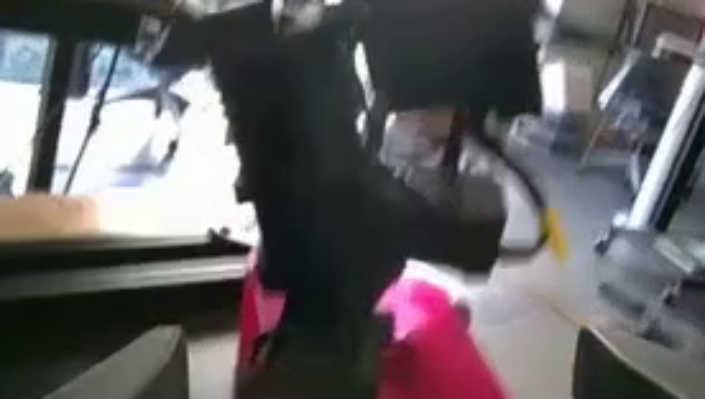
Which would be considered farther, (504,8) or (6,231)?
(6,231)

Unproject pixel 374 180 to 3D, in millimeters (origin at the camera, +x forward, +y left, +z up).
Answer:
(337, -8, 8)

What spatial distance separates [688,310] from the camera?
3402 millimetres

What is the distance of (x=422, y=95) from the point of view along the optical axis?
0.321m

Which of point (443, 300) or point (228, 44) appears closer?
point (228, 44)

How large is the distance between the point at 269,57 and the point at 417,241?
0.334 feet

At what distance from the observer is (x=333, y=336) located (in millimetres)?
353

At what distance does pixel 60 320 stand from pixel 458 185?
0.266m

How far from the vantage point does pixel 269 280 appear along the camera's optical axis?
36.1cm

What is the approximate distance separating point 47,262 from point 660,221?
3.988 metres

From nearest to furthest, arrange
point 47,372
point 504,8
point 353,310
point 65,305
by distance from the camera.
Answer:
point 504,8 → point 353,310 → point 47,372 → point 65,305

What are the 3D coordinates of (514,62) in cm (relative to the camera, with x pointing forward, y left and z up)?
(31.3, -6.0, 5.1)

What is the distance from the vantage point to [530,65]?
1.030ft

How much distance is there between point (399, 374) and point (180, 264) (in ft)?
0.562

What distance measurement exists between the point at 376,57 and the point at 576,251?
3.577 meters

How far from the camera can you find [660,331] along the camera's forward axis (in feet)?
10.341

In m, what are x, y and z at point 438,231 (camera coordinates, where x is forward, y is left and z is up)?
(0.355, -0.036, -0.014)

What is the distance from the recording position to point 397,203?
34.5cm

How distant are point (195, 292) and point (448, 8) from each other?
0.993 ft

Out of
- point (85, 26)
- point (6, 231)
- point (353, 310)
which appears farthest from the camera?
point (85, 26)

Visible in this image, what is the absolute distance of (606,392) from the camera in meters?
0.096

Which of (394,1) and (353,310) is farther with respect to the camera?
(353,310)

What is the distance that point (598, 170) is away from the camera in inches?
202.47
